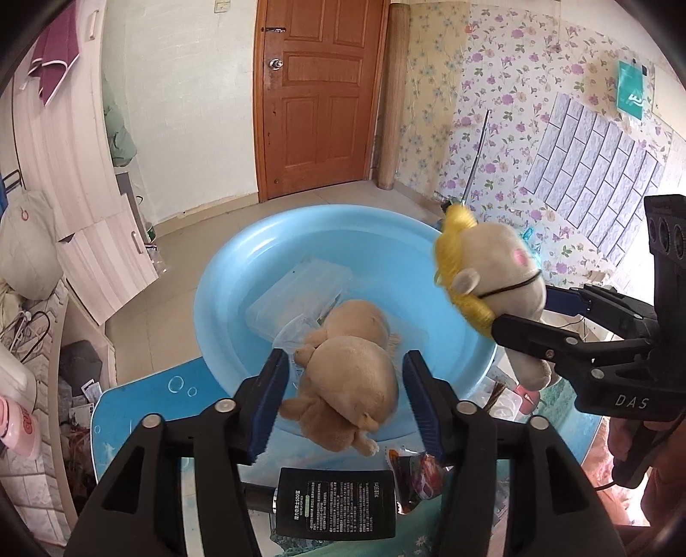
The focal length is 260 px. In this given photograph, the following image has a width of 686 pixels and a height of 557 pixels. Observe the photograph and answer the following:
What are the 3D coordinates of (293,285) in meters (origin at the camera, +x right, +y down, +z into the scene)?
(-0.052, -0.002, 0.263)

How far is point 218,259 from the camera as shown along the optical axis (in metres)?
0.214

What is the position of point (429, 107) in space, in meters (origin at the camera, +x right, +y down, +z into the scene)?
(0.530, -1.119, 1.305)

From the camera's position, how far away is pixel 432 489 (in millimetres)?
148

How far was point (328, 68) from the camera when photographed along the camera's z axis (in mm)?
1168

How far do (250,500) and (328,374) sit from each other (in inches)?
5.63

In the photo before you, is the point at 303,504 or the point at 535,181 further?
the point at 535,181

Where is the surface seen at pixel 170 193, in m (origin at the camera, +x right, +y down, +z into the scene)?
(-0.970, -0.521, 1.165)

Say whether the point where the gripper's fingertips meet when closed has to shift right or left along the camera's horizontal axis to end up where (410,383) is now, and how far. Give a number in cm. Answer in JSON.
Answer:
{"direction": "right", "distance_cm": 2.6}

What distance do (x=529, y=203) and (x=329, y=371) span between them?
1444 mm

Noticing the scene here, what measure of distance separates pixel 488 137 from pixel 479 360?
145.1 centimetres

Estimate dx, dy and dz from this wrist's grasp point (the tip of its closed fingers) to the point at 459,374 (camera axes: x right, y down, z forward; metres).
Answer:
(0.075, 0.022, 0.023)

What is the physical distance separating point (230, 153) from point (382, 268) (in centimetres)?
137.3

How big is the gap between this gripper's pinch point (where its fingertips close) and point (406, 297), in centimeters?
18.3

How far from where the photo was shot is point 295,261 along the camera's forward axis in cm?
28.5

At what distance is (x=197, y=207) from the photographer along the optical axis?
4.372 feet

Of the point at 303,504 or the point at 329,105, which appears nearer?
the point at 303,504

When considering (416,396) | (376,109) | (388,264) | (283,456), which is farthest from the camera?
(376,109)

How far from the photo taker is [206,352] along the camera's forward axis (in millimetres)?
150

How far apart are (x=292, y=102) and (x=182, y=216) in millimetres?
915

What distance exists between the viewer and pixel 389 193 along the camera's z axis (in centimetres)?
179.7

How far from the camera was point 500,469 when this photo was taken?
0.561 feet

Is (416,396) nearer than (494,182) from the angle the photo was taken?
Yes

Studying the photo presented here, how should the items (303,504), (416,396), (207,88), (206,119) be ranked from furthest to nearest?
(206,119), (207,88), (303,504), (416,396)

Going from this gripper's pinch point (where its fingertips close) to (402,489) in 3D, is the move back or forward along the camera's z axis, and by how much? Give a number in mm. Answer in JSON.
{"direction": "forward", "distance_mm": 21}

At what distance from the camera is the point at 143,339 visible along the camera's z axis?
31.93 inches

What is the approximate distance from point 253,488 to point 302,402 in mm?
121
